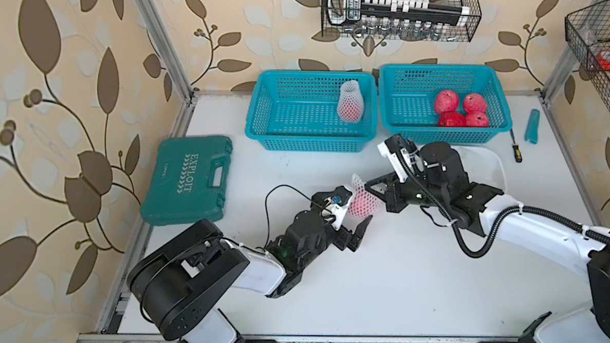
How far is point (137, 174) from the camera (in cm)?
99.3
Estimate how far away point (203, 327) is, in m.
0.549
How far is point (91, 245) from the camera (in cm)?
82.4
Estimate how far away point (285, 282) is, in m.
0.682
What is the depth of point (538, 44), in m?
1.120
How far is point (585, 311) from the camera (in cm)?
53.0
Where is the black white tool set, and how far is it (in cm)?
(348, 3), 85.1 cm
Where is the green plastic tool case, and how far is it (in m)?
(188, 184), 0.963 m
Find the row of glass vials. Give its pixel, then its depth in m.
(370, 28), 0.902 m
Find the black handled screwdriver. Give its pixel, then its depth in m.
(518, 157), 1.059 m
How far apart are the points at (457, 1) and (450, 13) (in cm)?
17.0
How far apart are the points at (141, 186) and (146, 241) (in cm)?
14.3
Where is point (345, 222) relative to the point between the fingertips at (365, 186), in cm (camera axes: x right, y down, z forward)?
-4.3, 6.9, -4.7
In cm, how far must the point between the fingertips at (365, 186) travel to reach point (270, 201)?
20.7
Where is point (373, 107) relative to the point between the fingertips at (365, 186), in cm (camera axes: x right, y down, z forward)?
3.6, -18.6, 23.2
